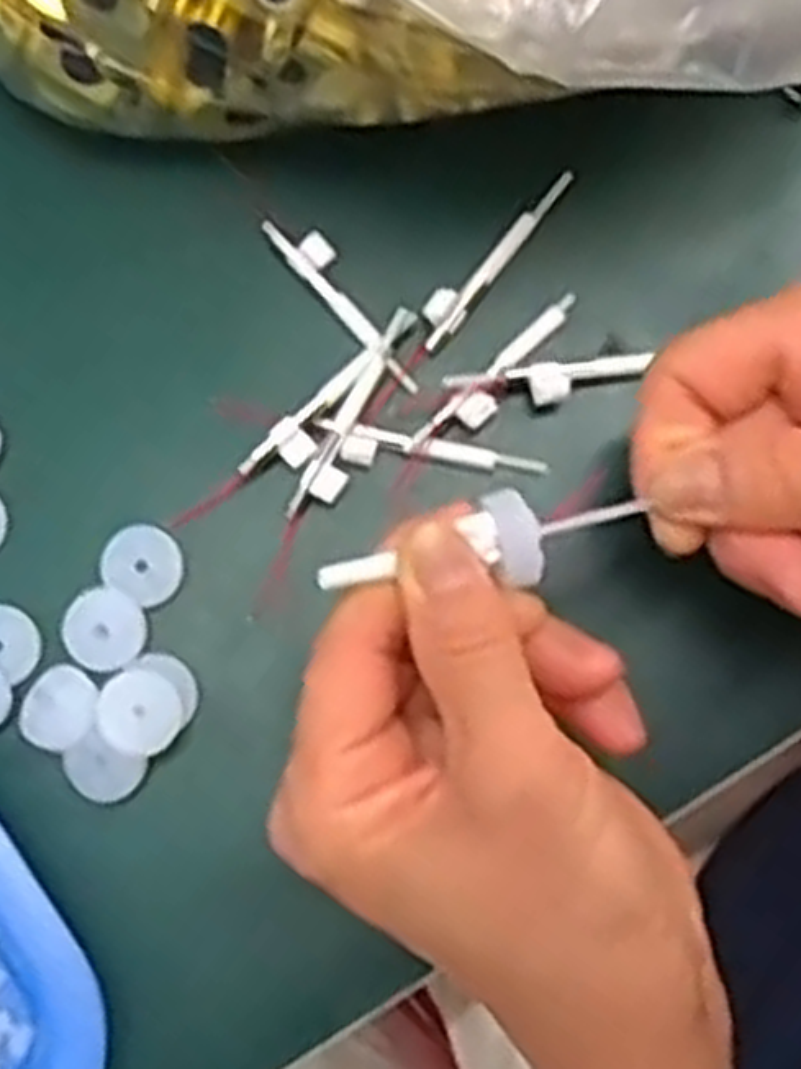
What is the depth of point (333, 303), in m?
0.344
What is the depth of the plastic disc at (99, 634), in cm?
33.7
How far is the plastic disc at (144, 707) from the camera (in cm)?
32.5
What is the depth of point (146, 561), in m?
0.339
